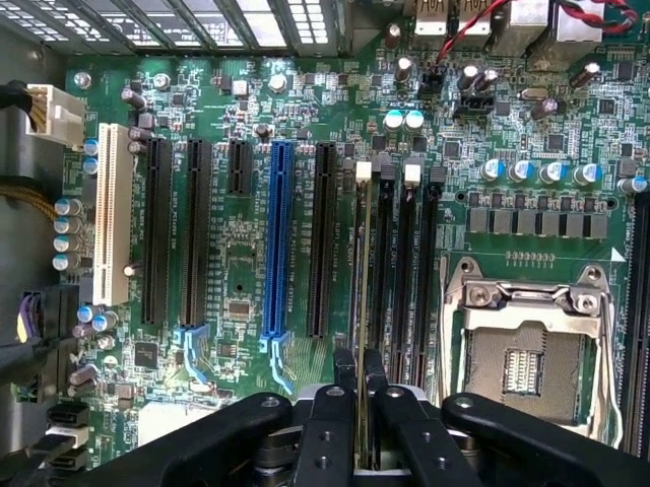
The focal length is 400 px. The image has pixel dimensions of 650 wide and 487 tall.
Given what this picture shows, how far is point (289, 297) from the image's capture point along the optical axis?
0.193 meters

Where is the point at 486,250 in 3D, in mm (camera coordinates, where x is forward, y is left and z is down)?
(184, -75, 1)

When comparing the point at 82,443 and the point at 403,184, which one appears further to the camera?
the point at 82,443

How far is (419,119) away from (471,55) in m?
0.041

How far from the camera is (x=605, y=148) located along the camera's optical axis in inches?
7.01

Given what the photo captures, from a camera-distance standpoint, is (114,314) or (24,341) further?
(114,314)

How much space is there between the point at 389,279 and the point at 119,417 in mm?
155

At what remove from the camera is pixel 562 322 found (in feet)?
0.571

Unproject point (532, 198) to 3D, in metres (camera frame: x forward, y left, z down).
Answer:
(0.181, -0.095, -0.023)

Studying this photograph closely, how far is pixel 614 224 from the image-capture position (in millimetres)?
178

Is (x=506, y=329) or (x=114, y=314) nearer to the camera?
(x=506, y=329)

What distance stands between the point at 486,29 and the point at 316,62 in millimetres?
76

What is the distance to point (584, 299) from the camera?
0.174 metres

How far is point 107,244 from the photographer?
185mm

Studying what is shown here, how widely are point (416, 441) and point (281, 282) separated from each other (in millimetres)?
112

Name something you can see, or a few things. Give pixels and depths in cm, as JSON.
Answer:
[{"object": "CPU socket", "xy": [523, 355], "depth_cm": 18.2}, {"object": "ram", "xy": [362, 264], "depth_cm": 18.6}]

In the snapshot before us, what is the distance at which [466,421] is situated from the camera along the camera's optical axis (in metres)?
0.097

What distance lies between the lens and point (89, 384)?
0.659 ft
